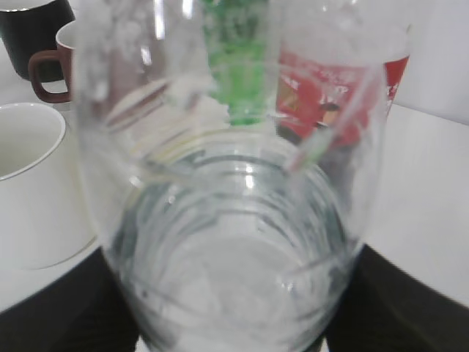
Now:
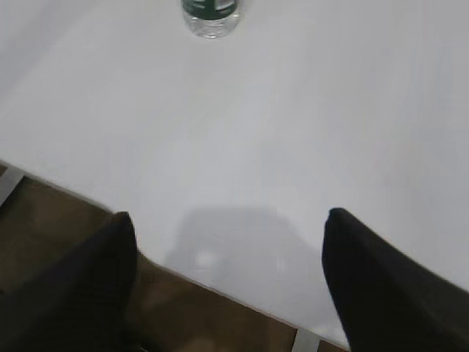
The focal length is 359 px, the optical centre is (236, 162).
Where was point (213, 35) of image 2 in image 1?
out of view
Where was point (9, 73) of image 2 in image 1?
out of view
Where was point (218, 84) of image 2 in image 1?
out of view
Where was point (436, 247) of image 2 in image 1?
out of view
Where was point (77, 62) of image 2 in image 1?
out of view
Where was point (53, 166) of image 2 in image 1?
out of view
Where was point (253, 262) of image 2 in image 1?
out of view
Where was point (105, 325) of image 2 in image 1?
on the gripper
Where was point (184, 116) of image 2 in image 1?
out of view
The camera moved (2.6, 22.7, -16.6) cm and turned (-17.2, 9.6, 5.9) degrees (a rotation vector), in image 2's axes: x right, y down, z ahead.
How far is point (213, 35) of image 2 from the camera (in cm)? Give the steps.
Same point in image 1: out of view, so can't triangulate
Estimated depth ≈ 35.5 cm
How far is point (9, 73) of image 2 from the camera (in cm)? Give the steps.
Same point in image 1: out of view, so can't triangulate
Estimated depth ≈ 33.1 cm
